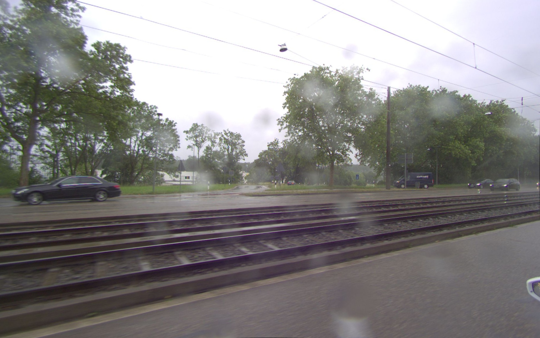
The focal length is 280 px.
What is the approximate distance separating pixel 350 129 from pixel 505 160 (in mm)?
49441

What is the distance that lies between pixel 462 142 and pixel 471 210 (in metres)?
40.0

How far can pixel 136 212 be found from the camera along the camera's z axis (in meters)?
8.98

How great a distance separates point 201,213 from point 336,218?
4707 mm

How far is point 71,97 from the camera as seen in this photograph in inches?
783

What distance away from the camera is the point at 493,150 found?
2079 inches

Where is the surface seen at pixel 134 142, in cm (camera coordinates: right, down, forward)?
(-2512, -507, 5053)

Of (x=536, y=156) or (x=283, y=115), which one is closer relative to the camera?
(x=283, y=115)

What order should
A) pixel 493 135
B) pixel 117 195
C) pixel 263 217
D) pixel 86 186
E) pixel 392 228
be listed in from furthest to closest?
pixel 493 135 > pixel 117 195 > pixel 86 186 > pixel 263 217 > pixel 392 228

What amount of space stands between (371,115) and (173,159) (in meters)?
32.3

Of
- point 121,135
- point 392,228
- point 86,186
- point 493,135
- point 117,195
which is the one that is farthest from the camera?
point 493,135

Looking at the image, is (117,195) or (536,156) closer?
(117,195)

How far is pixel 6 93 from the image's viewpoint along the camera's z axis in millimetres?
21352

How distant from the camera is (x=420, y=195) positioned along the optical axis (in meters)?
17.5

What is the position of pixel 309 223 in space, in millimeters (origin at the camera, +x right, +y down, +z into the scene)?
(1143, 1521, 8384)

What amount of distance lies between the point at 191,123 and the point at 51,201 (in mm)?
54584

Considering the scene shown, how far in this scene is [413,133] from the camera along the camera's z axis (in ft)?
151

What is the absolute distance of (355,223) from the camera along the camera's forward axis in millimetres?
8686

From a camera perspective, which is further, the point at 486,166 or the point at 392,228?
the point at 486,166

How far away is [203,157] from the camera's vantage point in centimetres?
6467

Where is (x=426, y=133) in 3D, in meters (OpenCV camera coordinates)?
(24.36, -5.60, 43.70)

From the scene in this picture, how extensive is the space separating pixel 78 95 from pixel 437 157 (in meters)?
59.9

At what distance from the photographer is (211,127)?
224 feet
